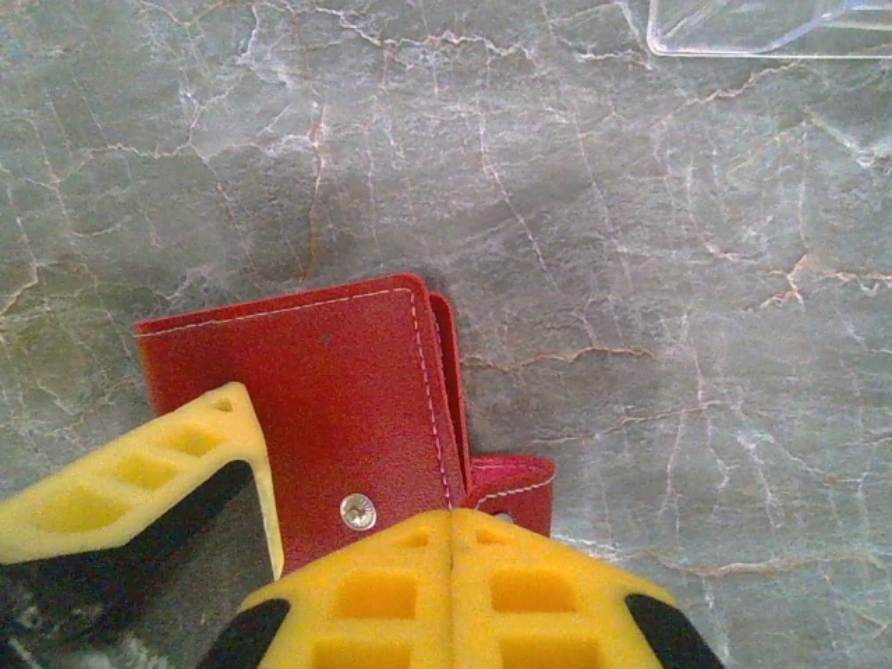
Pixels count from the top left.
Q: Describe the move, relative to the hand, that would put the fingertips at the red card holder at pixel (349, 368). Give it in centimetres. Just the number. Positive means right and down and forward.
A: (-2.3, -1.2, 3.7)
Q: Which way to the silver snap at pixel (357, 509) from the tool tip, left or right?
A: left
Q: How far ahead along the tool axis is the silver snap at pixel (357, 509) from the TCP? Give it in centimetres. Just the number.
A: 2.8
